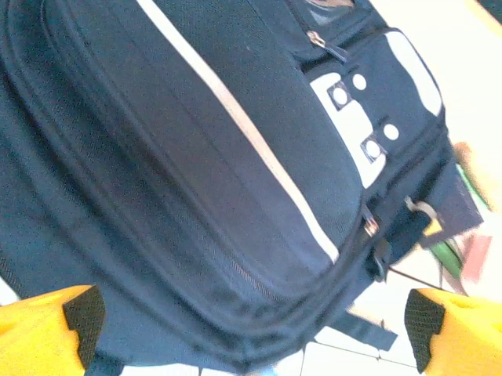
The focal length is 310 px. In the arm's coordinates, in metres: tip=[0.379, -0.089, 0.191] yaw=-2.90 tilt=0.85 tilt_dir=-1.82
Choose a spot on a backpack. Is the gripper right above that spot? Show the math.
Backpack: pixel (225, 164)
Spot straight below the gripper: (179, 290)
Gap right in the image ~ 0.018 m
Gap up in the image ~ 0.070 m
Image right, in the arm's axes = (cos(yaw), sin(yaw)) = (cos(-2.90), sin(-2.90)) = (-0.971, -0.239)
Image up, in the arm's axes = (-sin(yaw), cos(yaw)) = (0.239, -0.971)
Move = gap right * image right + gap up * image up = 0.018 * (-0.971, -0.239) + 0.070 * (0.239, -0.971) = (-0.001, -0.072) m
Goal = tip + move = (0.379, -0.089) + (-0.001, -0.072) = (0.378, -0.161) m
Distance to move = sqrt((-0.001)**2 + (-0.072)**2) = 0.072 m
Lined up (within 0.02 m)? 0.072 >= 0.02, so no
